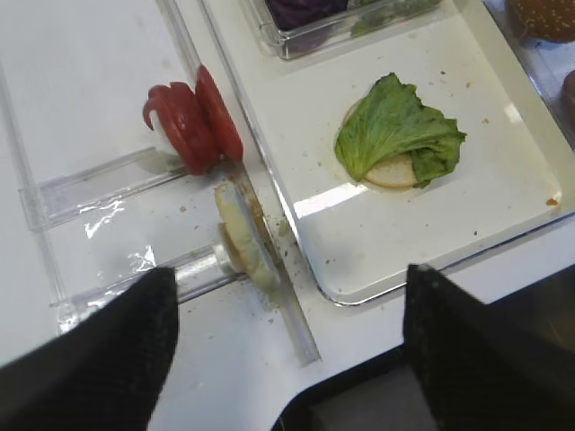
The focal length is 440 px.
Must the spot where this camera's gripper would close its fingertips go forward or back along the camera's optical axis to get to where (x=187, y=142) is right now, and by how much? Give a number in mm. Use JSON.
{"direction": "forward", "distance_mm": 218}

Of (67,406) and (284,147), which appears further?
(284,147)

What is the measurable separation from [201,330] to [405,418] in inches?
6.89

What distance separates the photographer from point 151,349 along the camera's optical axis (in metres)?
0.101

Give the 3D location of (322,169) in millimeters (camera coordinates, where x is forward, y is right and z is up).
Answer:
(393, 30, 22)

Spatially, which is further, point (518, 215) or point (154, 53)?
point (154, 53)

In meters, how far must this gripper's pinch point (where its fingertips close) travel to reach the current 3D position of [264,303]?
0.249

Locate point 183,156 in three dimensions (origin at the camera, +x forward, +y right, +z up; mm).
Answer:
(344, -82, 29)

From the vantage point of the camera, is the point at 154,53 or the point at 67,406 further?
the point at 154,53

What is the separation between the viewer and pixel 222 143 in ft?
1.159

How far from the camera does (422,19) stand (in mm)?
441

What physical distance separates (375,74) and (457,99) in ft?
0.265

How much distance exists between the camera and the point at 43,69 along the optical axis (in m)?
0.411

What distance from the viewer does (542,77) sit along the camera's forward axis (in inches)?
16.39

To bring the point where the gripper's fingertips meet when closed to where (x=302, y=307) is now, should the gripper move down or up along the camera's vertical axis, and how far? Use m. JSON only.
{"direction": "down", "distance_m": 0.065}

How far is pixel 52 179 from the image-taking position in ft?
1.252

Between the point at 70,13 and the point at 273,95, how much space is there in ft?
0.702

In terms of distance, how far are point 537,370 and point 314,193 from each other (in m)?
0.320

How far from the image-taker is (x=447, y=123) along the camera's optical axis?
1.192ft

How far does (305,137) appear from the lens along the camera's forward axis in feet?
1.314

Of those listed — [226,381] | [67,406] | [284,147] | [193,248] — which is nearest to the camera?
[67,406]

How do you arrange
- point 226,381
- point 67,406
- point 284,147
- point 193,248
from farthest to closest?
1. point 284,147
2. point 193,248
3. point 226,381
4. point 67,406

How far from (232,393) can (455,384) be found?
288 millimetres

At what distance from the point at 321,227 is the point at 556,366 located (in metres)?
0.310

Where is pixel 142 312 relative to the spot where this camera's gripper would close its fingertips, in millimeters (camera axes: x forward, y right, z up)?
(-26, -32, 3)

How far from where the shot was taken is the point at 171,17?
43.2 cm

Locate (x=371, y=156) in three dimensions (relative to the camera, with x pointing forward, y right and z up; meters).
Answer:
(0.373, 0.070, 0.032)
